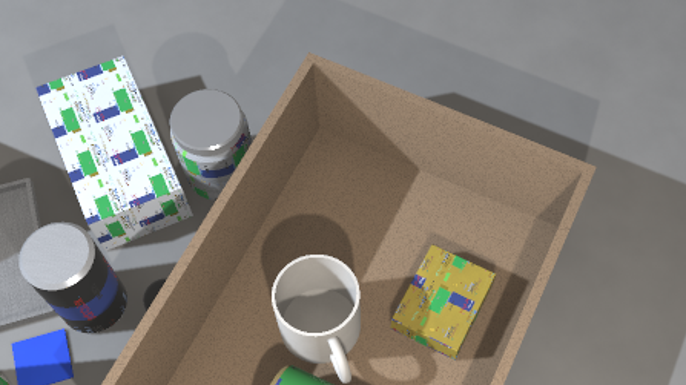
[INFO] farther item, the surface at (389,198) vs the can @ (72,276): The surface at (389,198)
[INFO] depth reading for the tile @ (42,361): 34 in
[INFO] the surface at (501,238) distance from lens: 36 in
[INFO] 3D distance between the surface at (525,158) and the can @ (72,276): 17 in
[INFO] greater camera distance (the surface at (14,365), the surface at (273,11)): The surface at (273,11)
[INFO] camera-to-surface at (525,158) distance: 33 in
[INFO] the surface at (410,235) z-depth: 36 in
